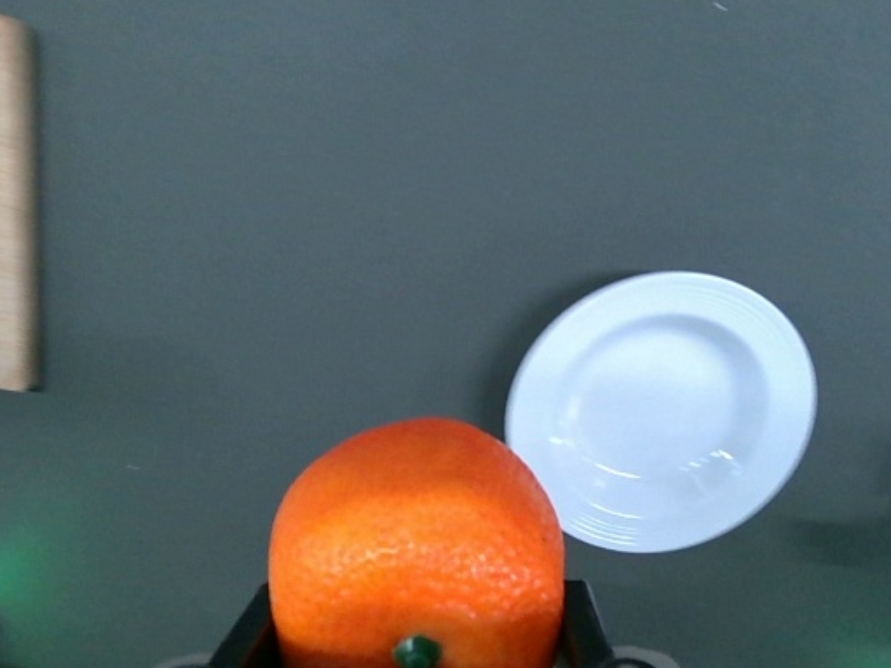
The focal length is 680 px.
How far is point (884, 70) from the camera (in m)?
0.429
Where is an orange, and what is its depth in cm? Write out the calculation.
Location: (419, 543)
Opposite edges: (269, 583), (562, 583)
Apparent span = 562 − 269 = 293 px
Physical span ≈ 6.0 cm
Depth = focal length × physical span / apparent span = 680 × 6.0 / 293 = 13.9 cm
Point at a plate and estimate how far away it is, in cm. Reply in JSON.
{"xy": [663, 400], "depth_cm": 50.0}
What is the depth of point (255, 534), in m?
0.539
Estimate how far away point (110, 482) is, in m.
0.516
